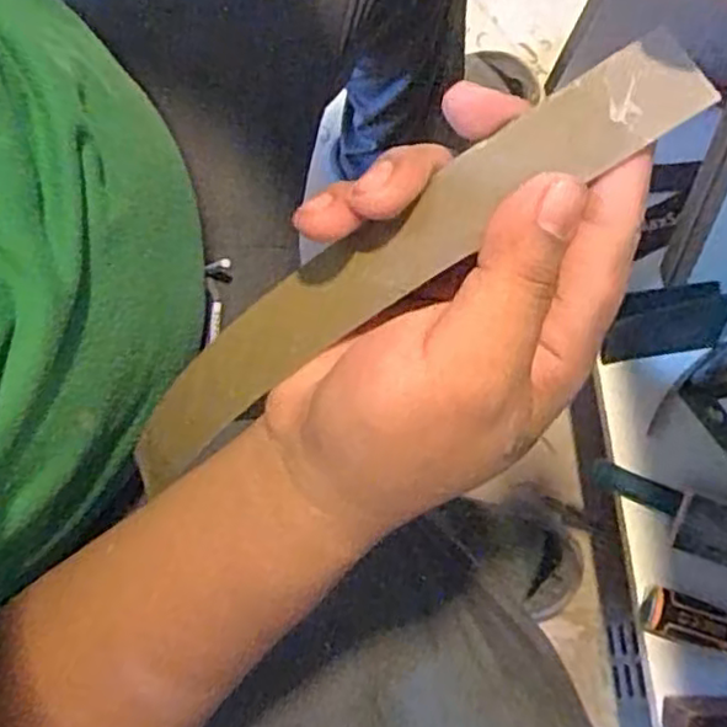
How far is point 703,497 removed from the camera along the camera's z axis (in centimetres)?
74.3

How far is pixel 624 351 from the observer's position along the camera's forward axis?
2.564ft

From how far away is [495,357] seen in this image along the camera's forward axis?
8.16 inches

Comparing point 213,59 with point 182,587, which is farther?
point 213,59

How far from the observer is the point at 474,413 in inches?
8.27

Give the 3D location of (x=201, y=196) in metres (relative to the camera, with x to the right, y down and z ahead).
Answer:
(-0.095, -0.098, 0.449)

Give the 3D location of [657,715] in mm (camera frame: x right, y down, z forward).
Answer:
(261, 310, 745)

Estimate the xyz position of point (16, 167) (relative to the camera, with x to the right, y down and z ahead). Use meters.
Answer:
(-0.127, -0.072, 0.279)

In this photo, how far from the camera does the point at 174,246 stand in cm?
38.2

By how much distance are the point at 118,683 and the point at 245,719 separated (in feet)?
0.473

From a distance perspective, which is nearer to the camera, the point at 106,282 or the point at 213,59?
the point at 106,282

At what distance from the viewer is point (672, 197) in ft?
2.667

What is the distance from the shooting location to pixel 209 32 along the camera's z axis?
460mm

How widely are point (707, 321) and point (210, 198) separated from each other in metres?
0.523

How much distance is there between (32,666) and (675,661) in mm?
629

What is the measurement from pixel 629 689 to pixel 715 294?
0.440 meters

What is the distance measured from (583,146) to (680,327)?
1.961 ft

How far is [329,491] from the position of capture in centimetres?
23.7

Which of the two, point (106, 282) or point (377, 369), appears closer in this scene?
point (377, 369)

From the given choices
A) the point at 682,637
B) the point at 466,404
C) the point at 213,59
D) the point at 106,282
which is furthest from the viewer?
the point at 682,637

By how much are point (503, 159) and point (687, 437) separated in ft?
2.031

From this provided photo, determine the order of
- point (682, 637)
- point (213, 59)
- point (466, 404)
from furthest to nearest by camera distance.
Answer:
point (682, 637) > point (213, 59) > point (466, 404)

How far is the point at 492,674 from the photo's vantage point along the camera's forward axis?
1.400 feet
